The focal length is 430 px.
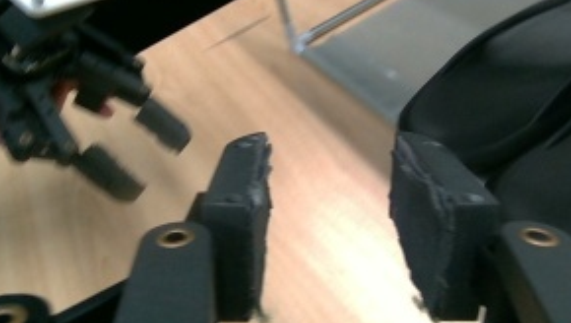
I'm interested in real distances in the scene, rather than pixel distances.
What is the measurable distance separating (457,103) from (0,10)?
0.958ft

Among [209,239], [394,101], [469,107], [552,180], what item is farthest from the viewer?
[394,101]

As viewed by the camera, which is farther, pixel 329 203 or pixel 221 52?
pixel 221 52

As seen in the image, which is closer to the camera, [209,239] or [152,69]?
[209,239]

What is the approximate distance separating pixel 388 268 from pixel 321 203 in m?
0.07

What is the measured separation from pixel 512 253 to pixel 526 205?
0.21m

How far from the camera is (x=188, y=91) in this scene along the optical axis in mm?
458

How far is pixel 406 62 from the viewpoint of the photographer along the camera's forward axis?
0.40 m

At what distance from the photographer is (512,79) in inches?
12.26

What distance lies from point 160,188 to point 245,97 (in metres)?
0.12

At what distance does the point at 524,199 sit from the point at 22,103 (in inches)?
11.63

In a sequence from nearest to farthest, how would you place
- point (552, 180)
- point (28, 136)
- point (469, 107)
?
point (28, 136) < point (552, 180) < point (469, 107)

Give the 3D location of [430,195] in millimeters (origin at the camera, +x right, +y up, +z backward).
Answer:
(26, -6, -78)

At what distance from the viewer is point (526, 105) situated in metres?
0.29

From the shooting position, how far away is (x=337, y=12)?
1.589 feet

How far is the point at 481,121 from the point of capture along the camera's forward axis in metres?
0.29

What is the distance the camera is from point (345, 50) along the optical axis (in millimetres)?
428

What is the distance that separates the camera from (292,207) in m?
0.33

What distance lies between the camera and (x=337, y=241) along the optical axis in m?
0.30

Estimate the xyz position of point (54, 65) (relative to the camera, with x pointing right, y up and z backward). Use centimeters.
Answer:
(-14.1, 5.9, -26.2)

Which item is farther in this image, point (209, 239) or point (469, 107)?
point (469, 107)

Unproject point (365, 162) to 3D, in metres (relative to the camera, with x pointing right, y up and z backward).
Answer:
(0.064, -0.001, -0.341)

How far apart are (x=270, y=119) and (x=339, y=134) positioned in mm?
71
